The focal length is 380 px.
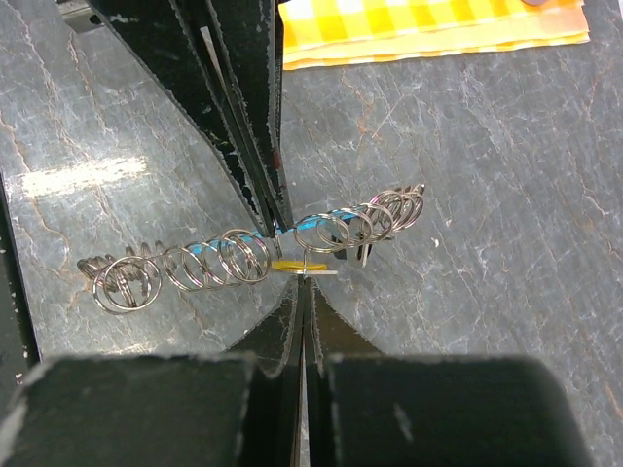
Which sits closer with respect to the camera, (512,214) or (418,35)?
(418,35)

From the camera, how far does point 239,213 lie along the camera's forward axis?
32.4 centimetres

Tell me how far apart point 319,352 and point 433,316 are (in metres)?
0.321

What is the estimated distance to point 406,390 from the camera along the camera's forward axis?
3.2 cm

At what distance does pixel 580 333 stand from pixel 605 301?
0.181ft

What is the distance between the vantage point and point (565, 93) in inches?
17.60

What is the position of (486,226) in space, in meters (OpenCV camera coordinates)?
(0.186, -0.009, 0.399)

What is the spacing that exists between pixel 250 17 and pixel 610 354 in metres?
0.541

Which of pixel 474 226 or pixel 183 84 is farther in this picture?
pixel 474 226

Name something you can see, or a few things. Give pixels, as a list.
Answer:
- yellow-orange key (291,265)
- keyring (243,258)

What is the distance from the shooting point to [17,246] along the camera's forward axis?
10.82 inches

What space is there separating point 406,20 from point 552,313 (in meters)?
0.350

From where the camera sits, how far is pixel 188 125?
0.317 metres

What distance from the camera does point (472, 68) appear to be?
0.409 m

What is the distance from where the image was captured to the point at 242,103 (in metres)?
0.099

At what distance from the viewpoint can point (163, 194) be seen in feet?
1.007

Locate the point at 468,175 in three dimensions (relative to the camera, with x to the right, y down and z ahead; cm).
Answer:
(16.6, -6.2, 39.7)

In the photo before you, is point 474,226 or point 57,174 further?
point 474,226
